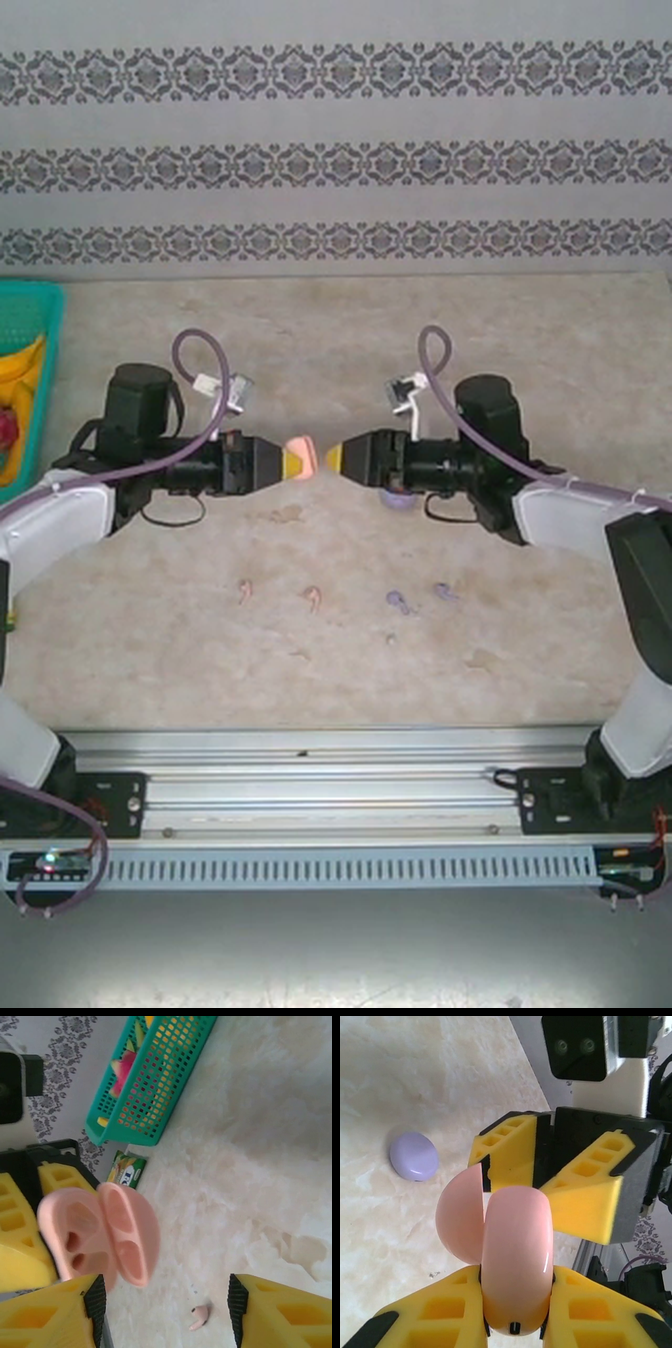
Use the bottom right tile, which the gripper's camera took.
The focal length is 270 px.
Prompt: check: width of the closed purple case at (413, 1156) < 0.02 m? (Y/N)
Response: N

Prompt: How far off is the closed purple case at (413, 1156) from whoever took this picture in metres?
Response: 0.255

